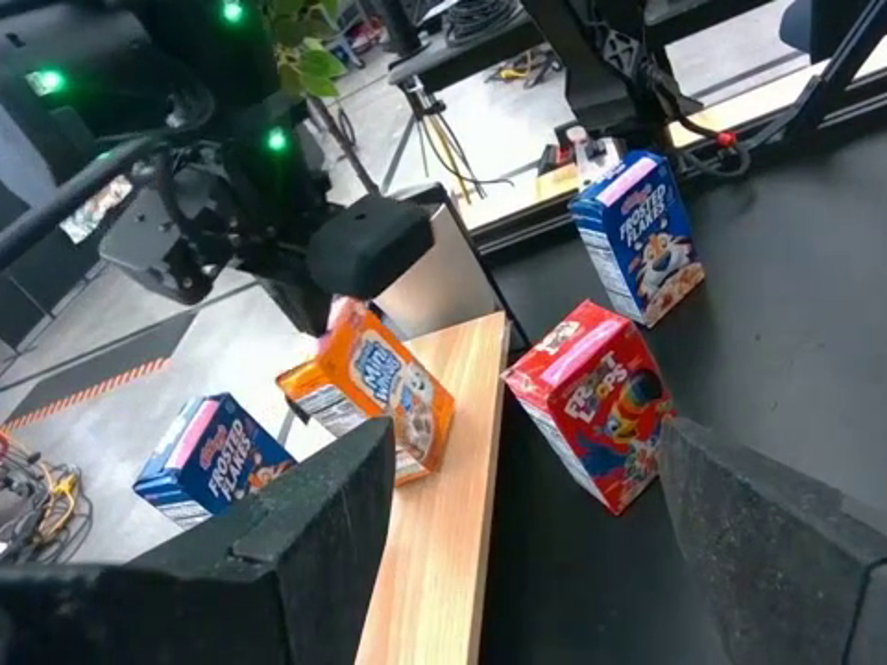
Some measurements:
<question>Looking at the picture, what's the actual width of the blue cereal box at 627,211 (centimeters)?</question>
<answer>around 8.1 centimeters</answer>
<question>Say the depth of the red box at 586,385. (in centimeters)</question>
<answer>around 33.9 centimeters</answer>
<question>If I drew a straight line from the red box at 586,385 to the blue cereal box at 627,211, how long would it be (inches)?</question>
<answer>around 6.7 inches</answer>
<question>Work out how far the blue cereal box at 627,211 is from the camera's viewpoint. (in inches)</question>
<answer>around 17.6 inches</answer>
